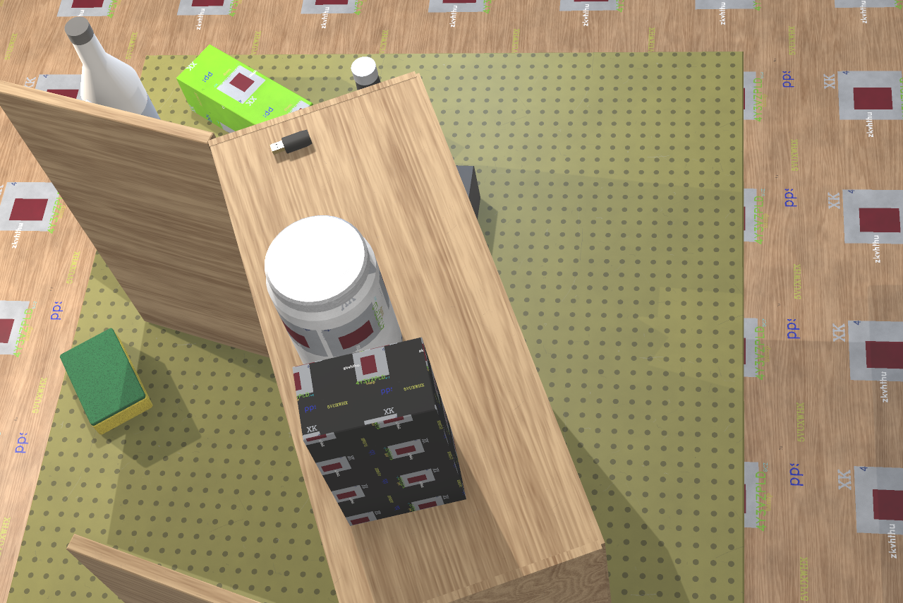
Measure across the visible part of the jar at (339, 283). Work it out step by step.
Actual size: about 8.5 cm
Edges: (275, 306), (380, 270)
Size in the image = sqrt((380 - 275)^2 + (306 - 270)^2) = 111 px
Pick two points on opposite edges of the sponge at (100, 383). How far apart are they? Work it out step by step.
Actual size: about 7.7 cm
Edges: (77, 395), (134, 367)
Size in the image = sqrt((134 - 77)^2 + (395 - 367)^2) = 64 px
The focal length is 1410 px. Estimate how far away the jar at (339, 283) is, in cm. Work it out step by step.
Distance from the camera = focal length * actual size / size in the image = 1410 * 8.5 / 111 = 108.0 cm
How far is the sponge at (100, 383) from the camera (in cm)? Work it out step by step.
Distance from the camera = focal length * actual size / size in the image = 1410 * 7.7 / 64 = 169.6 cm
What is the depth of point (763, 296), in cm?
253.2
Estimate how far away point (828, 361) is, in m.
2.454
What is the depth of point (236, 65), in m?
1.920
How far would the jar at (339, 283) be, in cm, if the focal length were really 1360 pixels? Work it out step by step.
Distance from the camera = focal length * actual size / size in the image = 1360 * 8.5 / 111 = 104.1 cm
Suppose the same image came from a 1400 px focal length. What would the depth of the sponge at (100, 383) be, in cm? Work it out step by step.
Distance from the camera = focal length * actual size / size in the image = 1400 * 7.7 / 64 = 168.4 cm
